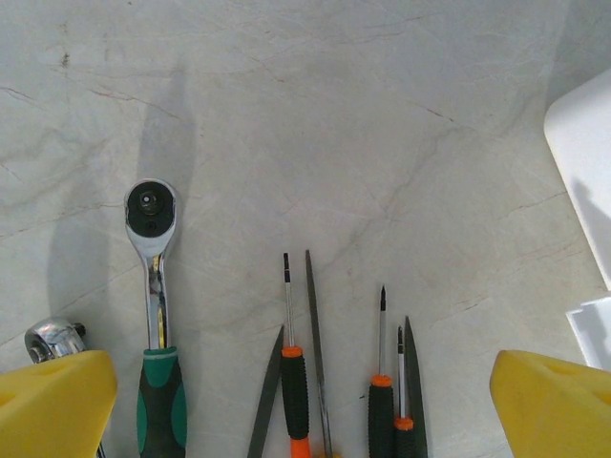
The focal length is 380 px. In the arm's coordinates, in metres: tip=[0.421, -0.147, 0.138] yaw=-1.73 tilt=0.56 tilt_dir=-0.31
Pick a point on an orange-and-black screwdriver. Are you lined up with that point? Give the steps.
Orange-and-black screwdriver: at (291, 363)
Where the gripper would land: (282, 315)
Error right in the picture: about 0.005 m
Error up in the picture: about -0.025 m
Picture right, in the arm's axes = (cos(yaw), sin(yaw)) = (cos(-1.73), sin(-1.73)) = (-0.159, -0.987)
Picture up, in the arm's axes = (-sin(yaw), cos(yaw)) = (0.987, -0.159)
Move = error right * picture right + error up * picture up = 0.005 * (-0.159, -0.987) + (-0.025) * (0.987, -0.159) = (-0.025, -0.001) m
New position = tip + move = (0.421, -0.147) + (-0.025, -0.001) = (0.396, -0.148) m
Distance to move = sqrt((-0.025)^2 + (-0.001)^2) = 0.025 m
Lined up (within 0.02 m)? 0.025 >= 0.02, so no
